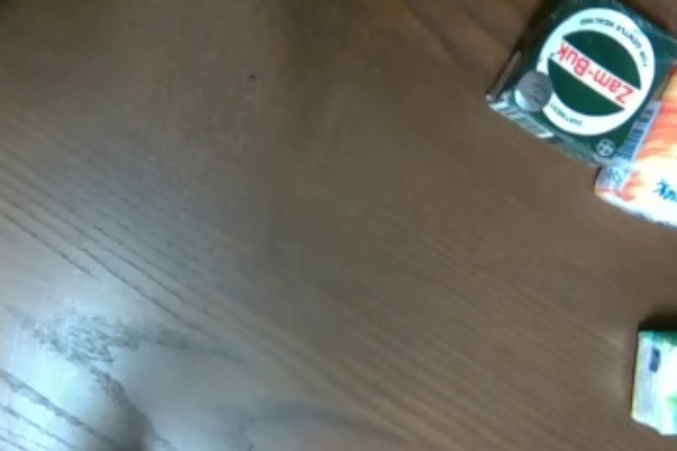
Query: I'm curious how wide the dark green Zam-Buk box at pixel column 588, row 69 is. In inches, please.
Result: 2.7
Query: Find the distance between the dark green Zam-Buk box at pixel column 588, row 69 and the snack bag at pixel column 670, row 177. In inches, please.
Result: 2.6
